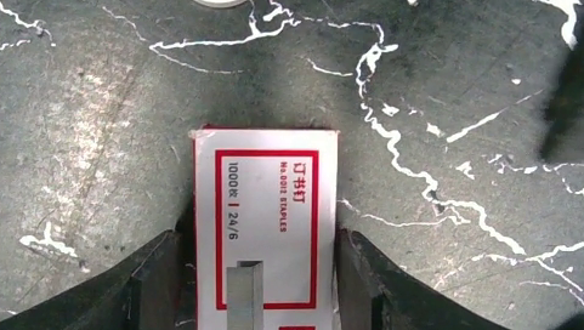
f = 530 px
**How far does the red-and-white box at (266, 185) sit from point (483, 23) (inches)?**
approx. 3.1 inches

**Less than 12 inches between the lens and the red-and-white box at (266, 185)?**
yes

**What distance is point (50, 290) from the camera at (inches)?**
approx. 5.9 inches

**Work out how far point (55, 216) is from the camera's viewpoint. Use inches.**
approx. 5.8 inches

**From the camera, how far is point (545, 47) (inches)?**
approx. 6.1 inches

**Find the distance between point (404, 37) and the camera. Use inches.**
approx. 6.0 inches

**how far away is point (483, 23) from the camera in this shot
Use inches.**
approx. 6.0 inches

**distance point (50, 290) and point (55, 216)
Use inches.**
approx. 0.9 inches

